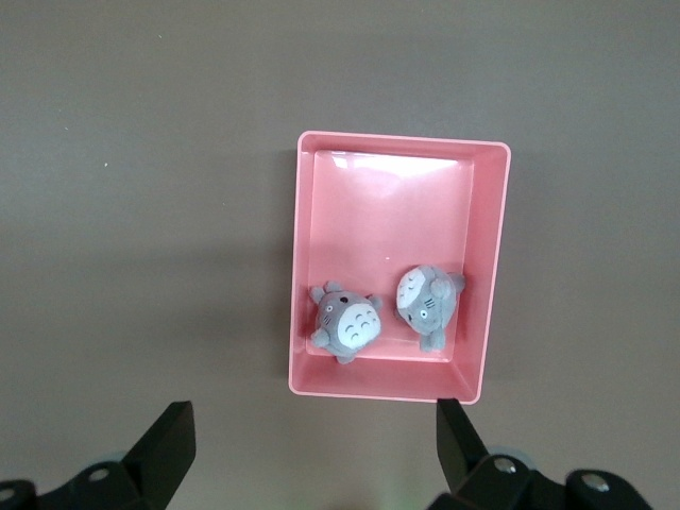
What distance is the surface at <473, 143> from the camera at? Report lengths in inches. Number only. 18.3
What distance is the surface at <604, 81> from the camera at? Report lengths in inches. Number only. 21.1
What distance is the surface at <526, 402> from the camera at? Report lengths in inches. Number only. 24.4
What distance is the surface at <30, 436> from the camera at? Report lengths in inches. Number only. 25.3
